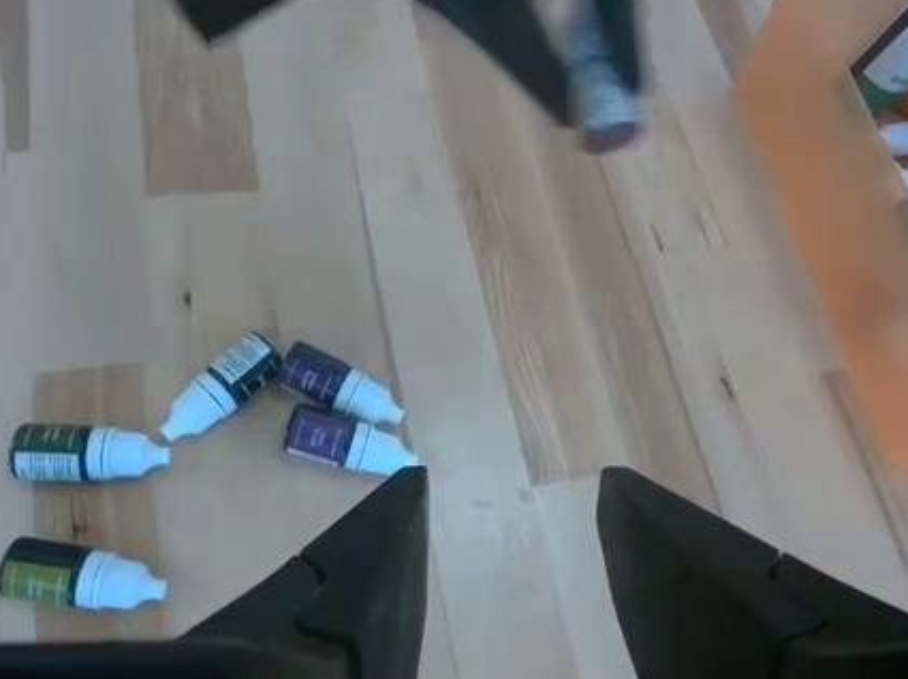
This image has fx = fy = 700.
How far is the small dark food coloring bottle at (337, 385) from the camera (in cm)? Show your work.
True size ≈ 4.9 cm
Endpoints: (284, 359), (402, 418)
Size in pixels = √((402 − 284)² + (418 − 359)²) = 132 px
Depth = focal length × true size / size in pixels = 700 × 4.9 / 132 = 26.0 cm
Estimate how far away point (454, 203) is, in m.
0.32
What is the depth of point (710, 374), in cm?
31.0
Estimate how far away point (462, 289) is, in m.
0.30
